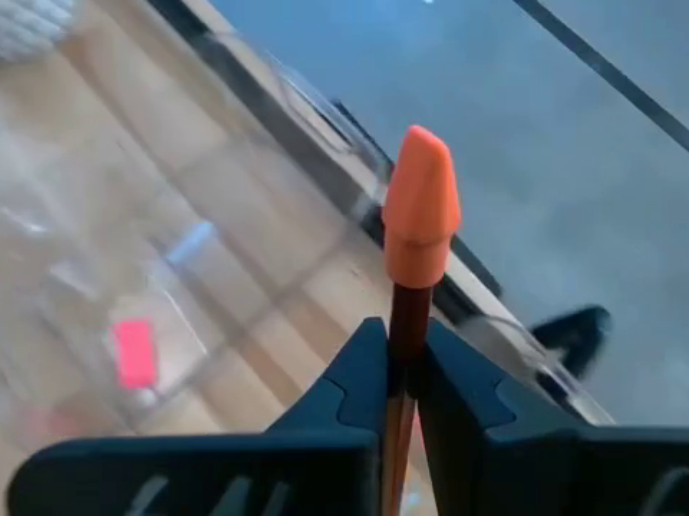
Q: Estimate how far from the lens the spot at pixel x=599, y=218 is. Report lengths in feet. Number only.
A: 4.4
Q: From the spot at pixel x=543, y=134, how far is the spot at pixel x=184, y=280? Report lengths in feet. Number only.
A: 4.4
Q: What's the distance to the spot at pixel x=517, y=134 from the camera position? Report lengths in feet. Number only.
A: 4.6
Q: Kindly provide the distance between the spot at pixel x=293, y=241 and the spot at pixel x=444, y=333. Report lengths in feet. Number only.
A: 1.0
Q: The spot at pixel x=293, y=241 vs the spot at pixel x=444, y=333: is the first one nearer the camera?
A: No
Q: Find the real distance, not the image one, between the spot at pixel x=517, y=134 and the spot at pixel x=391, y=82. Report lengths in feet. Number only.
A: 1.4
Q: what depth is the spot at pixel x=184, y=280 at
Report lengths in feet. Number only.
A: 1.2
